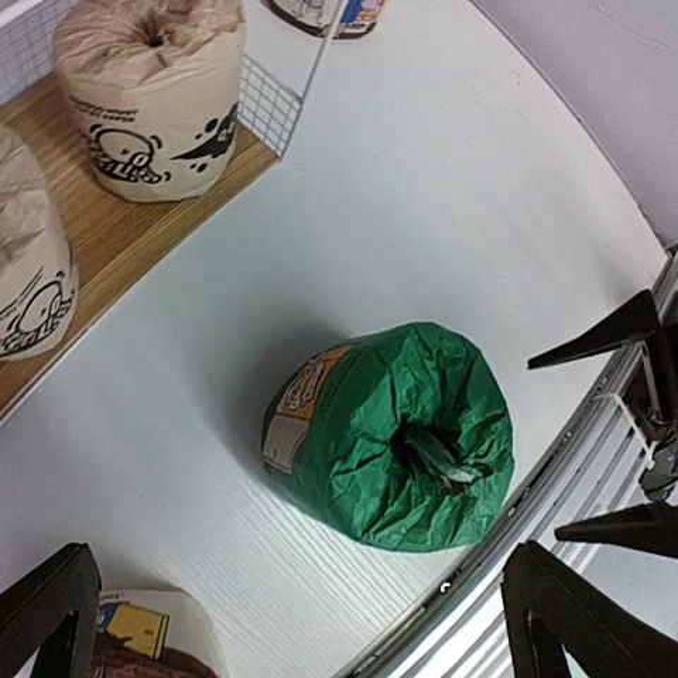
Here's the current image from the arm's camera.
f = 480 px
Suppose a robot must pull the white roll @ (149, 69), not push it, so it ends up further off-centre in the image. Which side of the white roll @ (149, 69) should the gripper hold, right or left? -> left
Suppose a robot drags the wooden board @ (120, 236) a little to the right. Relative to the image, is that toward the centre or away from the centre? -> toward the centre
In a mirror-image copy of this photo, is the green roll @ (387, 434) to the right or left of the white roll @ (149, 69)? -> left
